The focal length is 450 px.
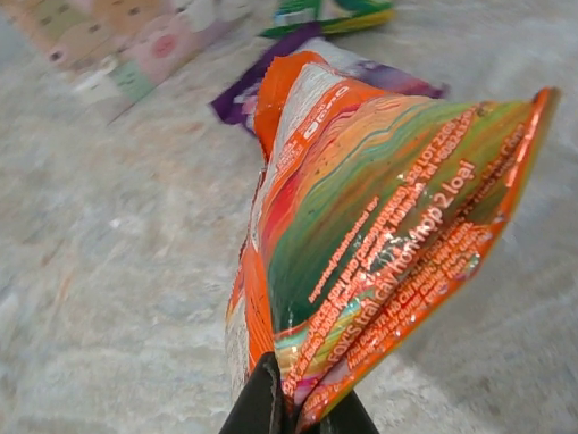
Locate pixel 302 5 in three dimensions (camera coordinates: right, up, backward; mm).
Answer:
(13, 207, -431)

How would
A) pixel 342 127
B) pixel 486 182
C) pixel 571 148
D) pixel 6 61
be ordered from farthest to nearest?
pixel 6 61, pixel 571 148, pixel 342 127, pixel 486 182

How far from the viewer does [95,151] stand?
0.459m

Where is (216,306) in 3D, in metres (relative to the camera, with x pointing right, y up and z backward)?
(-0.052, -0.064, -0.320)

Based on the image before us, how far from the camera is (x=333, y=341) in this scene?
0.214ft

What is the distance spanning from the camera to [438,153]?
6.3cm

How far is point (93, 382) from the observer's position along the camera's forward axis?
0.318 metres

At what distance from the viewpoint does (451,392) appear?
0.245 metres

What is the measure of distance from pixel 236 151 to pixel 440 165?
34.4cm

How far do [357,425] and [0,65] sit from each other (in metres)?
0.814

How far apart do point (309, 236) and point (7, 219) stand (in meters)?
0.467

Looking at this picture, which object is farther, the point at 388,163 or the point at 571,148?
the point at 571,148

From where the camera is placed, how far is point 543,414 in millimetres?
227

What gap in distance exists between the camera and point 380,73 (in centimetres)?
35.9

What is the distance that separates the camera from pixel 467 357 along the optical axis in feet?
0.827

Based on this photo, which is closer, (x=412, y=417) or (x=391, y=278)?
(x=391, y=278)

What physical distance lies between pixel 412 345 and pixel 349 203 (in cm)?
21.7

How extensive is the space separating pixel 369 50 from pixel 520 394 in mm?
309

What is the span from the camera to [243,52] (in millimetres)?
469

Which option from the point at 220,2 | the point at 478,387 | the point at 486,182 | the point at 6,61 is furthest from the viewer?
the point at 6,61

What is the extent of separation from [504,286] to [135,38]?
39.5cm

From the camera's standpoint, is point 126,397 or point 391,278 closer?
point 391,278

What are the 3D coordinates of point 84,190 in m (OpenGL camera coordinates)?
(-0.200, 0.026, -0.433)
